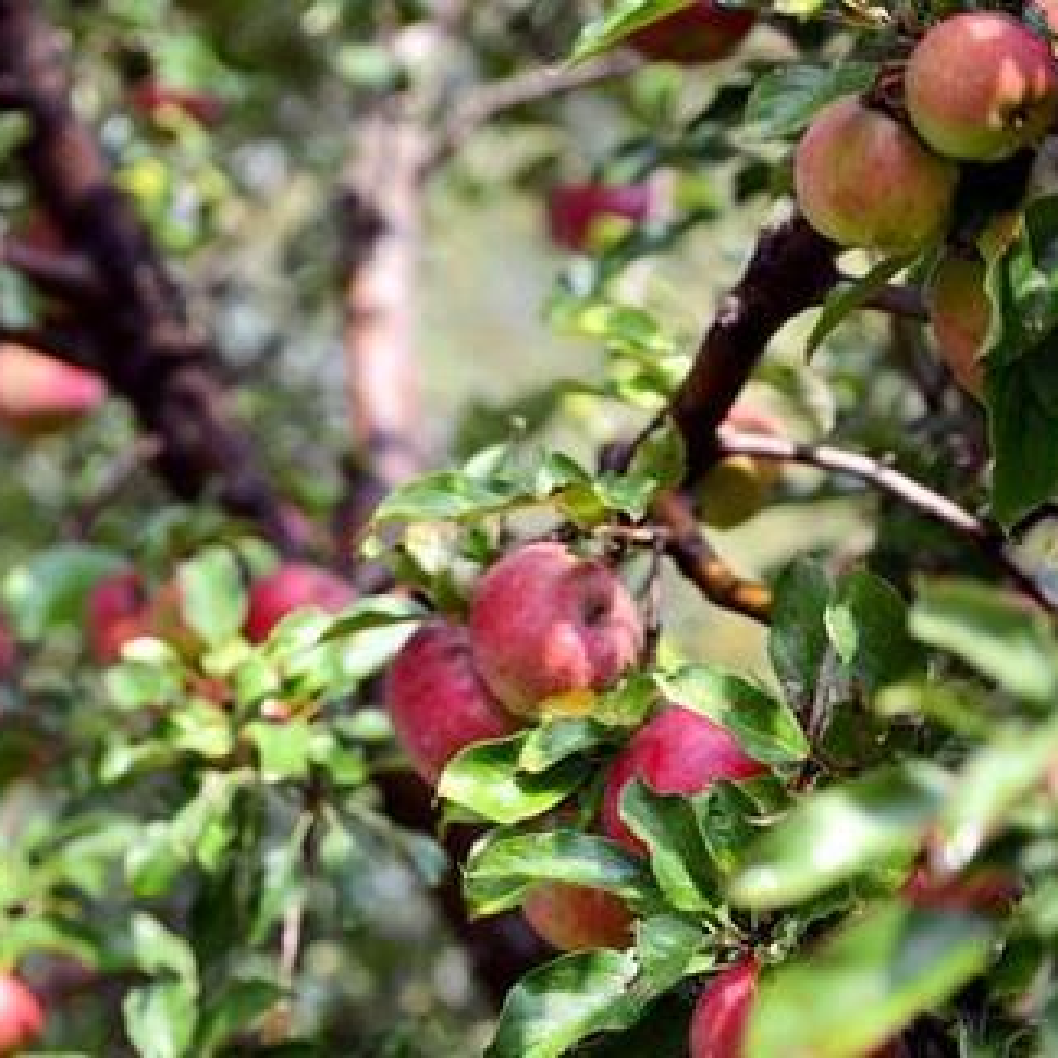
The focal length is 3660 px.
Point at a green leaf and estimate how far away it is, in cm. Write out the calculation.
Position in the image: (840, 837)
Edge pixels: (729, 893), (948, 775)
Span in the image = sqrt((948 - 729)^2 + (893 - 775)^2) = 249 px
True span: about 6.5 cm
Distance = focal length * true span / span in the image = 3660 * 6.5 / 249 = 95.5 cm
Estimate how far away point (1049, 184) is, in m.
1.212
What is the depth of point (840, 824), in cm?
95.8
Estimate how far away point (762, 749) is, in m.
1.218
